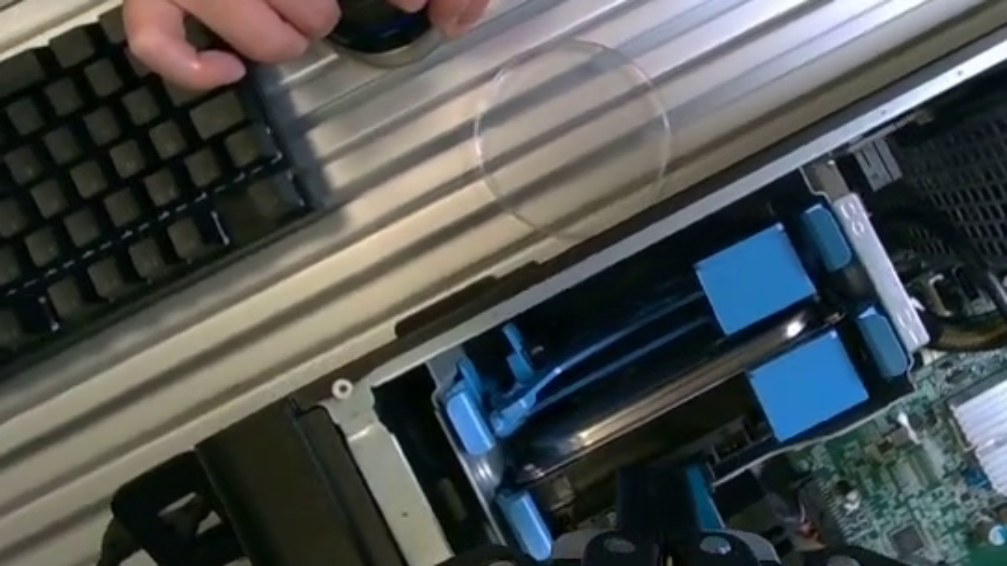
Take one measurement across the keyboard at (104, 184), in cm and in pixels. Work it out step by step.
True span ≈ 12.3 cm
Opposite edges: (35, 49), (161, 294)
Span in pixels = √((161 − 35)² + (294 − 49)²) = 276 px
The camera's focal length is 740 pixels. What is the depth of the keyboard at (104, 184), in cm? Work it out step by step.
Depth = focal length × true span ÷ span in pixels = 740 × 12.3 ÷ 276 = 33.0 cm
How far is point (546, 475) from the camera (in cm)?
19.6
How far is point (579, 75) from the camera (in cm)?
36.0
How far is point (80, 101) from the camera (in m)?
0.32
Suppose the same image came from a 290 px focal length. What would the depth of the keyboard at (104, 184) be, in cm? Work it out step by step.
Depth = focal length × true span ÷ span in pixels = 290 × 12.3 ÷ 276 = 12.9 cm
